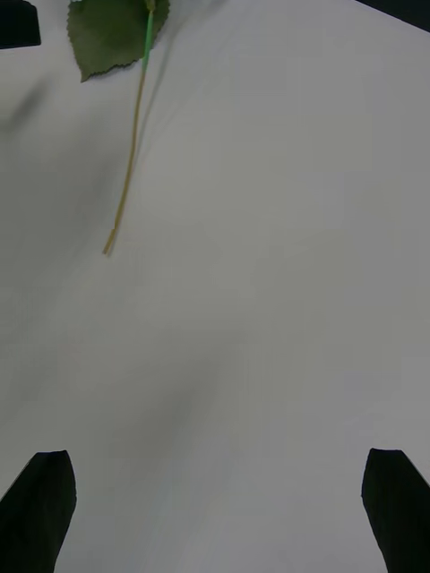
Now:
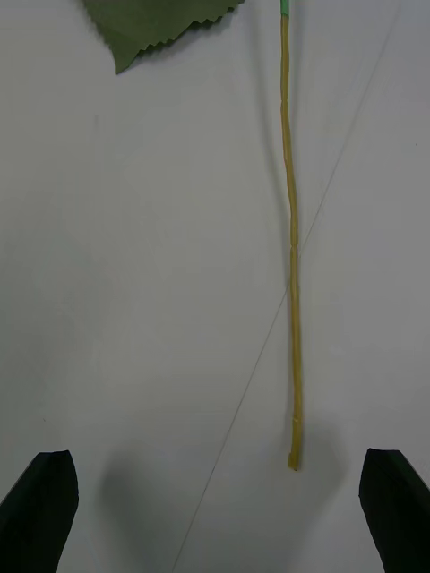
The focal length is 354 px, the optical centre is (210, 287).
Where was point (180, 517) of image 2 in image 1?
[60, 267]
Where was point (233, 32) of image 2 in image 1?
[133, 70]
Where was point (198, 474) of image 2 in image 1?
[71, 251]
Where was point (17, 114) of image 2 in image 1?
[36, 94]
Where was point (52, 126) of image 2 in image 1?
[49, 101]
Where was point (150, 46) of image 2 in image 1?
[97, 72]
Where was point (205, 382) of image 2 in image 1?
[83, 216]
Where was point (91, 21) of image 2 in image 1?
[76, 57]
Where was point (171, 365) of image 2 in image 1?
[72, 207]
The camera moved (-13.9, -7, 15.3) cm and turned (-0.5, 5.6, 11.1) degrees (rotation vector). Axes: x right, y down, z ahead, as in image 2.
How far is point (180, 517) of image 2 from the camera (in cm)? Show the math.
Same point in image 1: (60, 267)
Lens distortion: small
Corrected for the turn = (60, 267) rotated by (0.5, -5.6, -11.1) degrees = (16, 297)
Shift in y = 297 - 517 = -220 px
Pixels from centre = 297 - 287 = 10 px
Depth = (focal length · move down - pixels from centre · move ahead) / shift = (354 · (-7) - 10 · 15.3) / (-220) = (-2478 - 153) / (-220) = -2631 / (-220) = 12.0 cm
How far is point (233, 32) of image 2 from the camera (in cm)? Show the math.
Same point in image 1: (133, 70)
Lens distortion: too large to triangulate
Depth ≈ 13.7 cm
